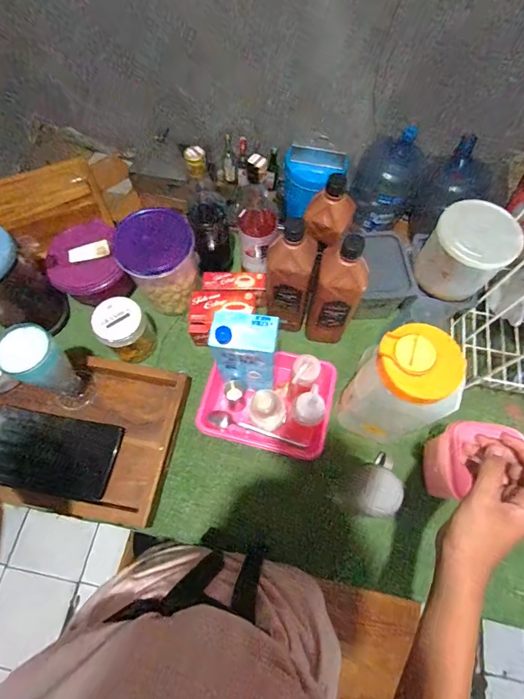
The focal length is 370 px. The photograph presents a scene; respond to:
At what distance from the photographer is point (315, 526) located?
617mm

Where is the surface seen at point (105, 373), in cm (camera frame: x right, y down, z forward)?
(-29.0, 4.4, 68.0)

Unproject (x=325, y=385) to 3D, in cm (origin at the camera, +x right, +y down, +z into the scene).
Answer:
(11.5, 6.5, 66.1)

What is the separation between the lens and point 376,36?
1.28m

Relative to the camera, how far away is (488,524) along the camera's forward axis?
33.1 centimetres

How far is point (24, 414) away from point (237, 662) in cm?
55.2

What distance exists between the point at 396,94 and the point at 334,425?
1379 mm

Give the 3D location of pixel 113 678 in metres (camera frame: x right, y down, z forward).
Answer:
(-0.093, 0.206, 0.230)

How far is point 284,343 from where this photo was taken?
72.2cm

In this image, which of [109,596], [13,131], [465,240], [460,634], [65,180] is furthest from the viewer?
[13,131]

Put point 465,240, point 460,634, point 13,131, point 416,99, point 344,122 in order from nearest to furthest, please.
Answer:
point 460,634, point 465,240, point 416,99, point 344,122, point 13,131

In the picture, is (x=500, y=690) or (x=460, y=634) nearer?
(x=460, y=634)

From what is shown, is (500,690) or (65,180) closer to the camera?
(65,180)

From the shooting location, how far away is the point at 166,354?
0.73 meters

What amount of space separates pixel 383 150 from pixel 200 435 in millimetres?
1451

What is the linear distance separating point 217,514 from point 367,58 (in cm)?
159.8

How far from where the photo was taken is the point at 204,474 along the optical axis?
2.079 ft

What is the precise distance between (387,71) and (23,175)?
4.227 feet

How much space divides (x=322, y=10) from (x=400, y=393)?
1529 millimetres

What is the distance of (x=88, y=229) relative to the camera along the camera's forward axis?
695mm

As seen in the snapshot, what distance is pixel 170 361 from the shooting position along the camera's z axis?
720 millimetres

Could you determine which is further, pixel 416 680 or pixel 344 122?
pixel 344 122

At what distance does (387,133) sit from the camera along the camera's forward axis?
148.1cm
